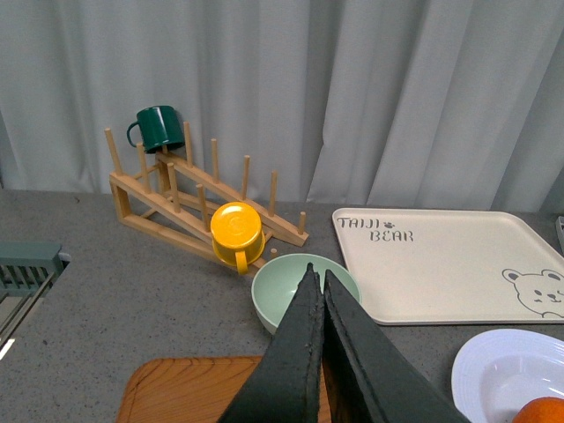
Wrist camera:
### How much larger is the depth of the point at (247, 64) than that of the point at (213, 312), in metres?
0.11

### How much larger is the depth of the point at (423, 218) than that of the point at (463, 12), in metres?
0.18

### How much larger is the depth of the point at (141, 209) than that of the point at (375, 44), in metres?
0.09

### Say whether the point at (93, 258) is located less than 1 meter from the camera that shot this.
yes

